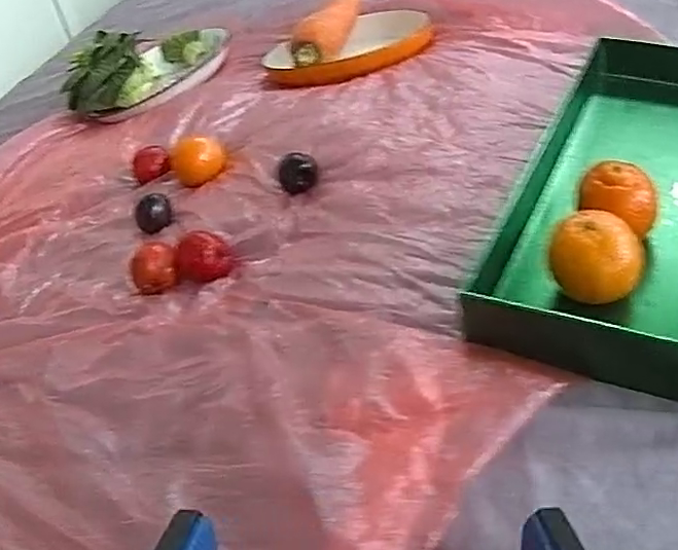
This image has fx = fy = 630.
Which is closer: the surface at (364, 15), the surface at (545, 396)?
=> surface at (545, 396)
What is the true 3D distance from the surface at (419, 190) to the surface at (51, 122) (meters)? Just the number.
=> 0.49
the surface at (51, 122) further from lens than the surface at (54, 362)
=> Yes
Could you estimate how far the surface at (109, 162) is from the camera (meters)? Just the number.
=> 0.55
